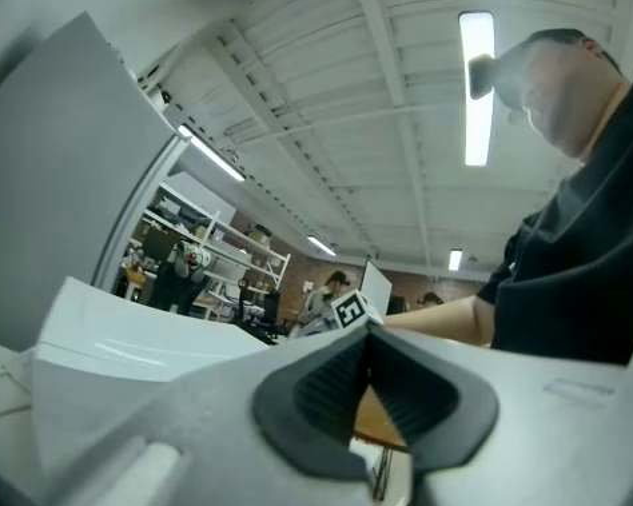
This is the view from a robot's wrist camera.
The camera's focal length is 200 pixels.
Let me check the distance from the surface at x=339, y=266 to the surface at x=366, y=224. Give it in m.
Answer:
1.27 metres
I need the actual distance from the surface at x=502, y=222 to the surface at x=465, y=242, not the on-screen one. Give it in m.
Answer:
0.94 metres
Estimate the camera's range to the surface at x=458, y=219. Give it in m.
Answer:
2.61 metres
For this image, determine the depth of the surface at x=188, y=305. Give it in m.
Answer:
1.87 metres
Compared to the surface at x=465, y=242, how much farther from the lens is the surface at x=339, y=266, in m?
Answer:
1.54 metres
